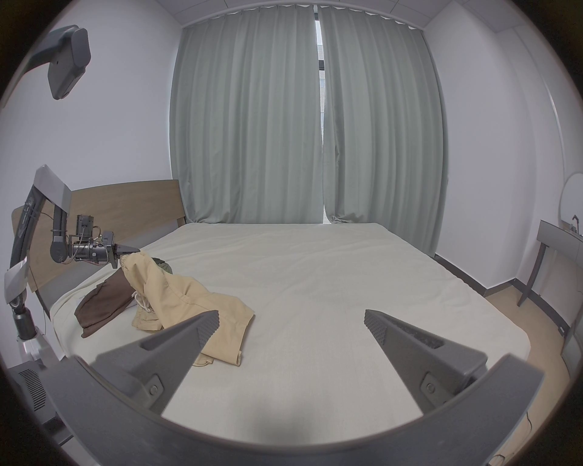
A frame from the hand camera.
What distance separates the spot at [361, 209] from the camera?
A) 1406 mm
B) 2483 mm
A
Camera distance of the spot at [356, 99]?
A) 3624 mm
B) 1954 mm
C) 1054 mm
C
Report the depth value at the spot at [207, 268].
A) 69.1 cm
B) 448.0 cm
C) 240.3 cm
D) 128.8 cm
A
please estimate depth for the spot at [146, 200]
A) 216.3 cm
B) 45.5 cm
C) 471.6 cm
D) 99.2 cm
D
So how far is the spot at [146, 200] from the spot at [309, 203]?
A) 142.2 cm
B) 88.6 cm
A
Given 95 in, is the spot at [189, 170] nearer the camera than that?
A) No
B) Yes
B
